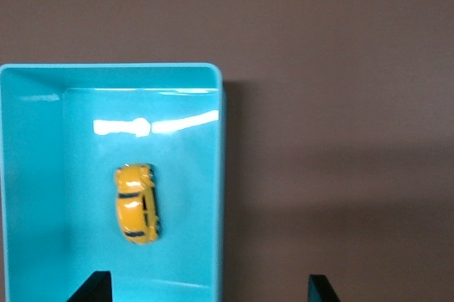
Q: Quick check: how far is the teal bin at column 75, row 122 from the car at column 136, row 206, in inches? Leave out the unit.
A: 5.8
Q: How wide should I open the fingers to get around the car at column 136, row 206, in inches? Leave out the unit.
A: 1.9
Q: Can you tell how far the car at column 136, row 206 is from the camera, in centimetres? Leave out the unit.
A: 41.6
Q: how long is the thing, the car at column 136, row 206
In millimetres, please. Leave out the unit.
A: 102
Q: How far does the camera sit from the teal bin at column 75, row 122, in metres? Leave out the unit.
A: 0.450
